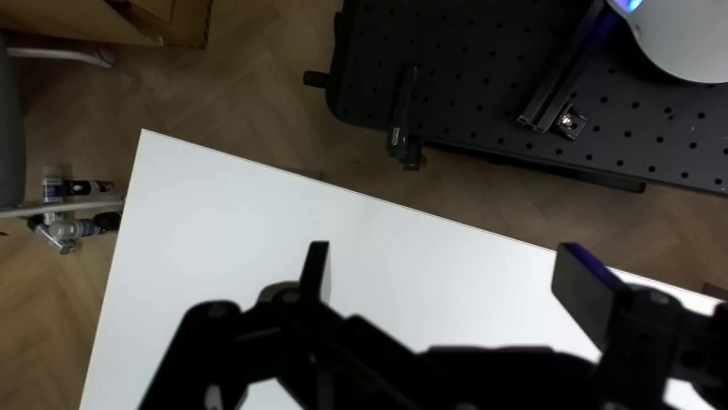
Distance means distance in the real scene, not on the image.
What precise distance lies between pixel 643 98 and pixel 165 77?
1.473 m

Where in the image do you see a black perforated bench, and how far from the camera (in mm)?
(466, 85), 552 mm

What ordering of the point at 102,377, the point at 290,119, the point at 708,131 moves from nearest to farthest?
the point at 708,131 → the point at 102,377 → the point at 290,119

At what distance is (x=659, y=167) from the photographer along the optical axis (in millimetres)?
492

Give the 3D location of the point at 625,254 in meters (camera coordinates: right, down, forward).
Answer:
(0.749, 0.137, 1.207)

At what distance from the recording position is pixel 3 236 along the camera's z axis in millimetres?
1604

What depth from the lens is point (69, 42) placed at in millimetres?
1513

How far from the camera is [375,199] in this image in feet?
1.782

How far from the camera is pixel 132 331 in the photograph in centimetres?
63.6

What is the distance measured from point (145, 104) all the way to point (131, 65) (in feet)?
0.496

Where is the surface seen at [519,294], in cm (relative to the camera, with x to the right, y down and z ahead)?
(18.9, 10.7, 51.4)

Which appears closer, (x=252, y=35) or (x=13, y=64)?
(x=252, y=35)

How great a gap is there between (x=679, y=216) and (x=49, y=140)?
2147 millimetres

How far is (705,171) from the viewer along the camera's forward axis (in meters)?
0.481

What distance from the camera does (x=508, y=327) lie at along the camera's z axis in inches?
20.47

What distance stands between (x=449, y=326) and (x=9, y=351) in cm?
191.3

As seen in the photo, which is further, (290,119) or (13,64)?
(13,64)

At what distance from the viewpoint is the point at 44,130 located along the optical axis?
5.249 feet
